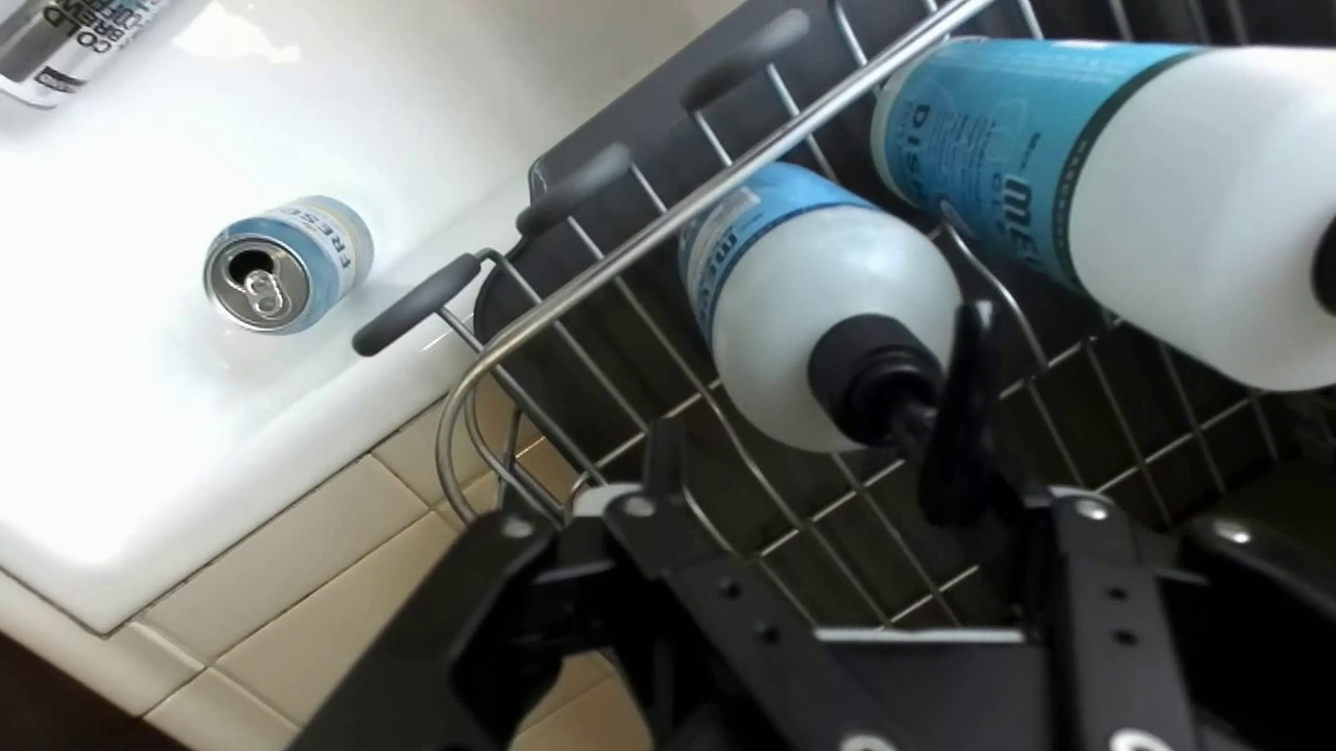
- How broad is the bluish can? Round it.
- approx. 7 centimeters
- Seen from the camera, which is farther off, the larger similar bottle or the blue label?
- the blue label
